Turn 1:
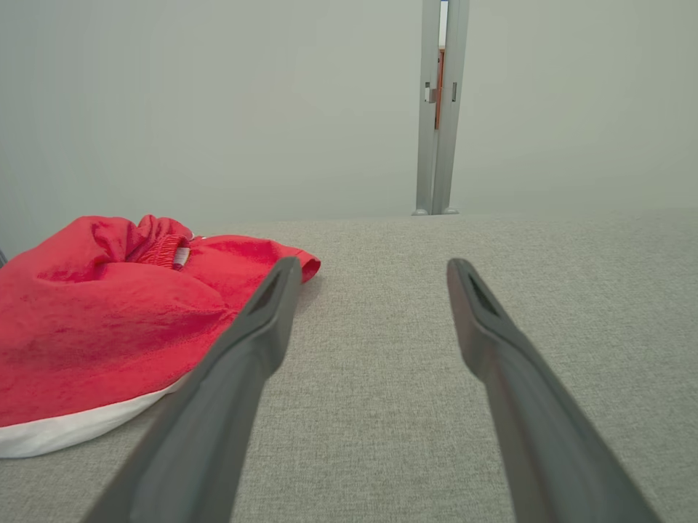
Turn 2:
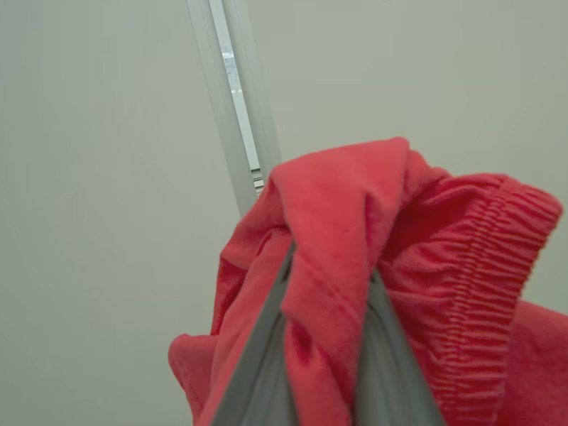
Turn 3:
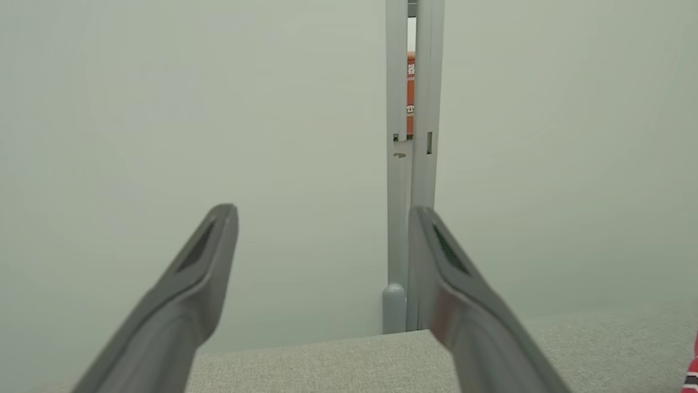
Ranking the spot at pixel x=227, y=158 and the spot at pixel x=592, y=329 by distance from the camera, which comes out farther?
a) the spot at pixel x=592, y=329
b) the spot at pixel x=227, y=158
b
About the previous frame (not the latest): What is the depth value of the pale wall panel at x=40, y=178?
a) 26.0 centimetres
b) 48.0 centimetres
b
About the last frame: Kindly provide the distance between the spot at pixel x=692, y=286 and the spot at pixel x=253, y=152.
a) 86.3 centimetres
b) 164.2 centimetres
a
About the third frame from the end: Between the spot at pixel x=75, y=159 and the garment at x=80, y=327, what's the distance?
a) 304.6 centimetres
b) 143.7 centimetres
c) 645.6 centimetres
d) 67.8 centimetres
d
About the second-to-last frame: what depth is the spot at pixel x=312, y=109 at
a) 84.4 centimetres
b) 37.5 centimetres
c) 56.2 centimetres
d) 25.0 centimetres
c
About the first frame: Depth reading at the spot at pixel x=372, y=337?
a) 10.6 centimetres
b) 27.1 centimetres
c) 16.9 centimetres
b
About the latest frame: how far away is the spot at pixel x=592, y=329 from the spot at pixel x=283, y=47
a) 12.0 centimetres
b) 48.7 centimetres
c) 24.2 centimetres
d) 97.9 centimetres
b
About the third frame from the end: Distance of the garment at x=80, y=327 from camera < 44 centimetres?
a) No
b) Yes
b
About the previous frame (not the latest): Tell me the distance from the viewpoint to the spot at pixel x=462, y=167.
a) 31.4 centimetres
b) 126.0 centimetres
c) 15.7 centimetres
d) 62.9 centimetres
d
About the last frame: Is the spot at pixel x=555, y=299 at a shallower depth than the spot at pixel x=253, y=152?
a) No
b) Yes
a
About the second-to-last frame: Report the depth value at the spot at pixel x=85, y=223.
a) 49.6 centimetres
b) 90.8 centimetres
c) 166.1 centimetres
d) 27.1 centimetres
a
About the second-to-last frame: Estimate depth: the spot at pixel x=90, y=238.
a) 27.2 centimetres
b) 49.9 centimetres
b
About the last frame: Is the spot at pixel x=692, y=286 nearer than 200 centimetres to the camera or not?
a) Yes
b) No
a
